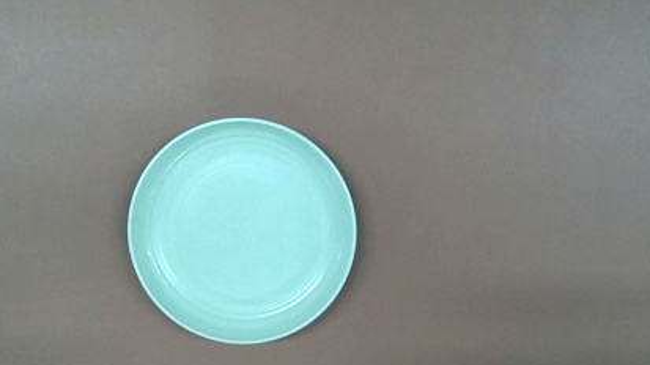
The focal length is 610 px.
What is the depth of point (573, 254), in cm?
54.4
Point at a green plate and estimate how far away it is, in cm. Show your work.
Pixel: (243, 216)
Opposite edges: (161, 150), (321, 310)
Size in pixels = √((321 − 161)² + (310 − 150)²) = 226 px
Actual size ≈ 19.7 cm
Depth = focal length × actual size ÷ size in pixels = 610 × 19.7 ÷ 226 = 53.2 cm
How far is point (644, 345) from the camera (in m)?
0.55
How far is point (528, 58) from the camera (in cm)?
52.4
